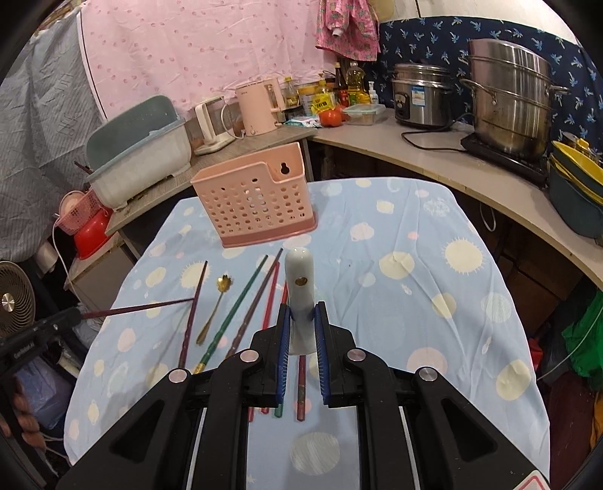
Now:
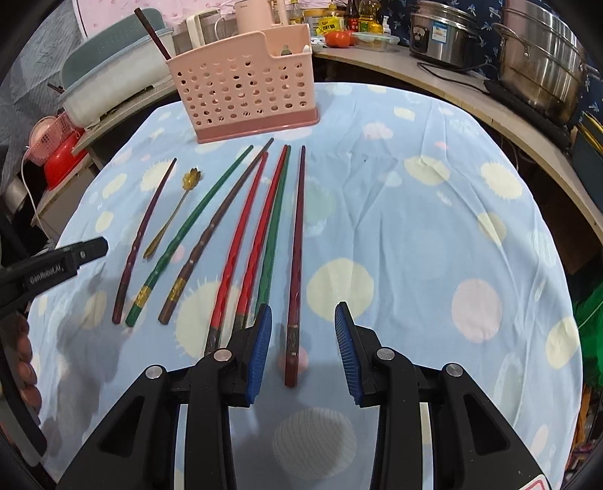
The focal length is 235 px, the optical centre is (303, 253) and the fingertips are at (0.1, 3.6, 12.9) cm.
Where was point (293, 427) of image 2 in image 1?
[303, 443]
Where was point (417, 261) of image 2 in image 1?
[381, 340]
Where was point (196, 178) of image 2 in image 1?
[228, 283]
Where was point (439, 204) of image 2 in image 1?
[402, 294]
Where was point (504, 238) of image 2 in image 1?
[454, 311]
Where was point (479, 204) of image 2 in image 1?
[435, 288]
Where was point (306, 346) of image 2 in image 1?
[310, 397]
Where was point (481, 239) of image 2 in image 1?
[433, 317]
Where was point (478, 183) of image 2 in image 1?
[439, 267]
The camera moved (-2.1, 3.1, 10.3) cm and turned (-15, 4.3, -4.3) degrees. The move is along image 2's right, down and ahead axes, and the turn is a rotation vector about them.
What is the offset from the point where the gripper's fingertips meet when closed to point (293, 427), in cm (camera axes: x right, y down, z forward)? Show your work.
Same point in image 1: (303, 443)
Lens distortion: too large to triangulate
Depth ~ 11.1 cm
Right of the camera ~ -0.6 cm
Down from the camera ~ 10.3 cm
Offset = (right, down, depth) - fingertips = (-0.6, 10.3, 11.1) - (0.1, 3.6, 12.9) = (-0.7, 6.7, -1.8) cm
Between the fingers? no
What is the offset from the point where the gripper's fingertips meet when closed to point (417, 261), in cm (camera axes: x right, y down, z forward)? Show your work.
Same point in image 1: (381, 340)
Lens distortion: small
Corrected for the turn = (381, 340) rotated by (15, -4.3, 4.3) degrees = (354, 278)
Shift in x = 354 - 417 = -63 px
Pixels from centre = 354 - 303 = 51 px
Depth = (focal length * move right - pixels from centre * move ahead) / shift = (235 * (-2.1) - 51 * 10.3) / (-63) = (-493.5 - 525.3) / (-63) = -1018.8 / (-63) = 16.2 cm
Right of the camera ~ 8.6 cm
Down from the camera ~ 0.6 cm
Offset = (right, down, depth) - fingertips = (8.6, 0.6, 16.2) - (0.1, 3.6, 12.9) = (8.5, -3.0, 3.3) cm
Between the fingers? no
